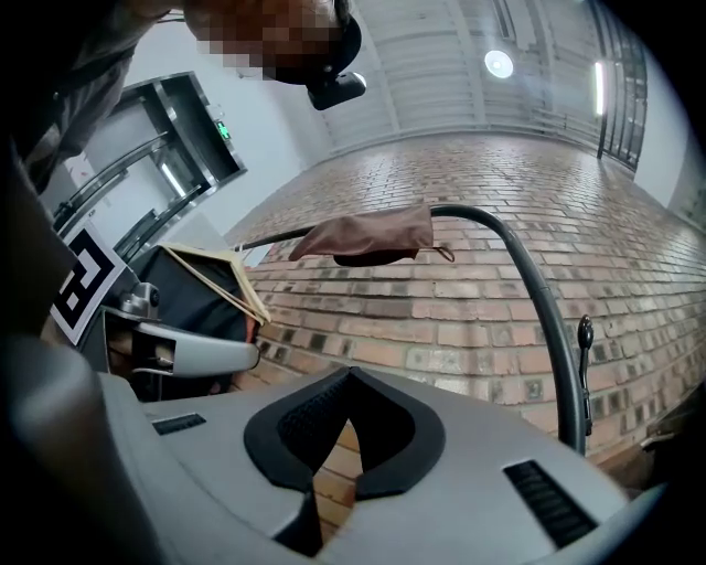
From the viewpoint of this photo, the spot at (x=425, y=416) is 5.1 centimetres away.
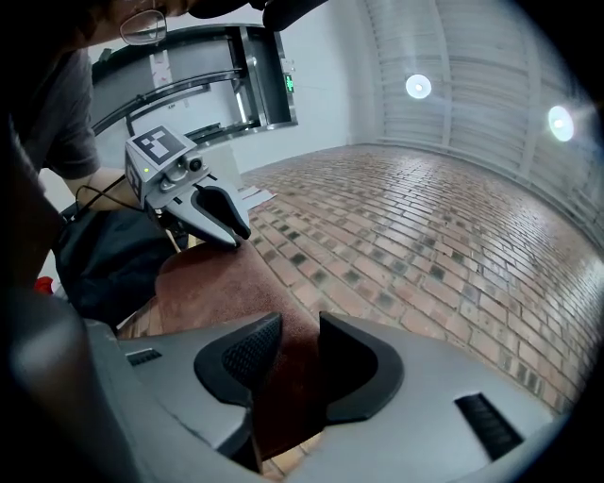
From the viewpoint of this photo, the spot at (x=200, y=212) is 14.8 centimetres away.
